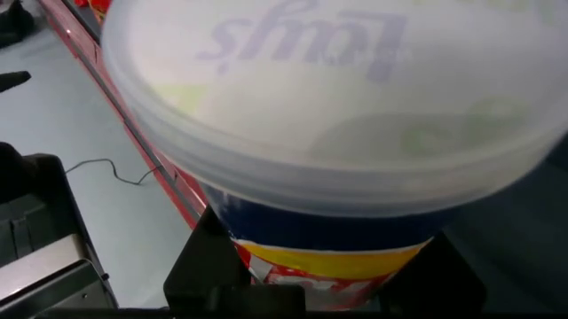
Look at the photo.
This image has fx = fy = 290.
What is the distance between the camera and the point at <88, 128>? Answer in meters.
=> 1.593 m
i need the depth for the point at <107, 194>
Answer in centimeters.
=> 136.8 cm
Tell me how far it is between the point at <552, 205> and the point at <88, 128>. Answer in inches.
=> 73.9 in
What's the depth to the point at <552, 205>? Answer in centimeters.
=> 26.6 cm
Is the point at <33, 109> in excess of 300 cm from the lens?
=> no
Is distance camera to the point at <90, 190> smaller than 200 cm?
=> yes
